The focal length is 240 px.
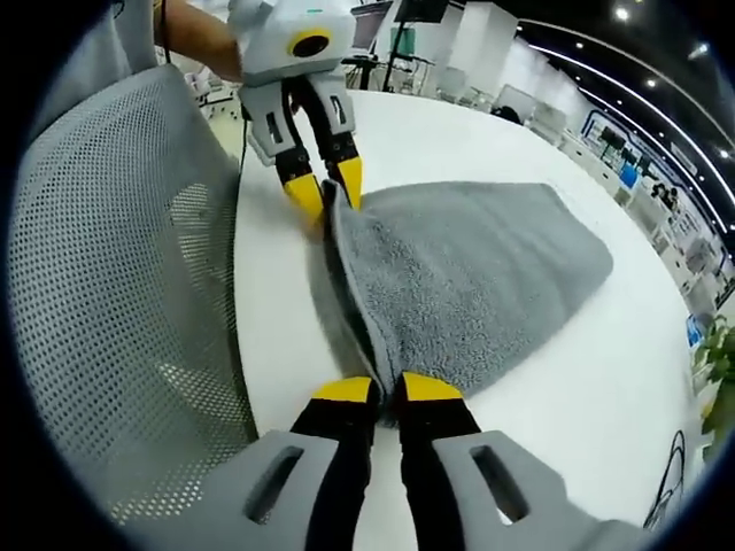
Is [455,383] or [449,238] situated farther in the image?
[449,238]

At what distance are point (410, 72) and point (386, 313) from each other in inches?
101.15

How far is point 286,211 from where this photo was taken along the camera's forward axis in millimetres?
199

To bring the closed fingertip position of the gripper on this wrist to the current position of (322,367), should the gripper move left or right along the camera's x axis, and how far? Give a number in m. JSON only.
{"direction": "left", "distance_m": 0.044}

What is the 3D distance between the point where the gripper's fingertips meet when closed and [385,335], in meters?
0.02

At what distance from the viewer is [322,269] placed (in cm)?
16.7

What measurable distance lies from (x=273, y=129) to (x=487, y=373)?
21.9 cm

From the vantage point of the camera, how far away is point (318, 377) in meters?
0.12

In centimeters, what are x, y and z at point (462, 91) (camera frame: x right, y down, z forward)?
(115.8, -249.2, 264.0)

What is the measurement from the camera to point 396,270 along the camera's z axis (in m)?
0.16

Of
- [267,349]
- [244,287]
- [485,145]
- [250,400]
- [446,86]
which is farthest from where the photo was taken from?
[446,86]

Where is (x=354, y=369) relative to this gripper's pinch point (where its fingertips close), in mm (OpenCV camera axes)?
(-26, 2, 0)

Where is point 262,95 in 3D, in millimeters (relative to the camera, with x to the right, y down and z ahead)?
(-86, -125, 130)

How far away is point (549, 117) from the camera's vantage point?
1881 millimetres

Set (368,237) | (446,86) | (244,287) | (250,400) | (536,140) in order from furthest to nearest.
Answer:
(446,86)
(536,140)
(368,237)
(244,287)
(250,400)

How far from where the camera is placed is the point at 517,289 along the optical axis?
0.554 feet

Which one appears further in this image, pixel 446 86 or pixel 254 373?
pixel 446 86

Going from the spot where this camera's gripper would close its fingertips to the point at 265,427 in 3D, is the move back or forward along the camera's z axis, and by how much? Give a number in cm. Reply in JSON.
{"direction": "back", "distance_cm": 3.2}

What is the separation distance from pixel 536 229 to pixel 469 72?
169.53 inches

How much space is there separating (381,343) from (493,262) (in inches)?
4.63

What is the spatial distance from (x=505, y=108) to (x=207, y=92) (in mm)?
3779

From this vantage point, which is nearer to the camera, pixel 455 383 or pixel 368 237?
pixel 455 383

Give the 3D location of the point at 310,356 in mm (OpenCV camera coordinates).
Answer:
(-39, 50, 128)

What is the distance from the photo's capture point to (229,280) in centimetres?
15.3

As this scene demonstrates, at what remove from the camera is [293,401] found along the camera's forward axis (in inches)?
4.30

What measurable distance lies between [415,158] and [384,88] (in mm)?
1869

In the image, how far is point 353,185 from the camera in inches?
7.30
